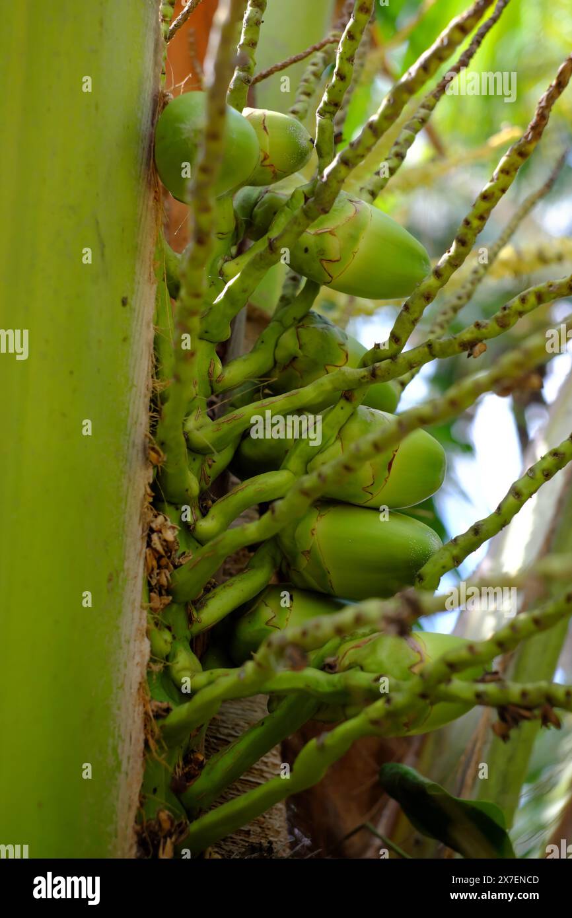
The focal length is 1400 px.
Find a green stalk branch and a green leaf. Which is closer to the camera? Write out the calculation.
Green stalk branch: at (353, 463), depth: about 95.9 cm
Green leaf: at (447, 814), depth: about 123.2 cm
Compare the depths: 95.9 < 123.2
Closer to the camera: green stalk branch
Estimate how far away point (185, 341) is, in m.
1.00
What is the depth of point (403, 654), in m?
1.06
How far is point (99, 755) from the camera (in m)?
1.05
